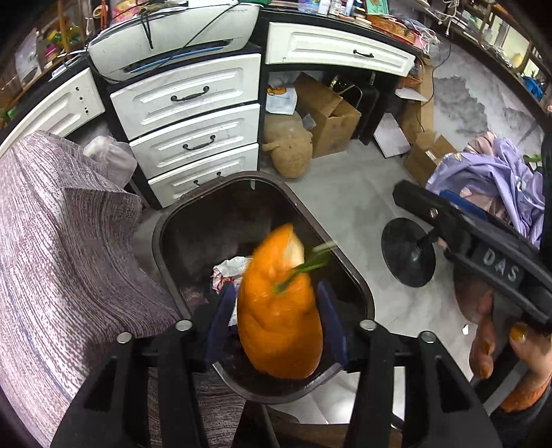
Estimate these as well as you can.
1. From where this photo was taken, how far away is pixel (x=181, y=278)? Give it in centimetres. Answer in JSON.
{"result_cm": 29.5}
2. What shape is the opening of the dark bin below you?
The bin's opening is a rounded oval.
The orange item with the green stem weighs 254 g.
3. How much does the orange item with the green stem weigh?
254 g
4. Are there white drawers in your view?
Yes, there are white drawers.
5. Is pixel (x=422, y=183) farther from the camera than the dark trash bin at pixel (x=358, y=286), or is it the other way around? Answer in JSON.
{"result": "pixel (x=422, y=183)"}
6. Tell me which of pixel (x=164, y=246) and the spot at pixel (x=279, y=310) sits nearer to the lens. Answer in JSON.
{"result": "spot at pixel (x=279, y=310)"}
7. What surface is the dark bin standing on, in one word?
Floor
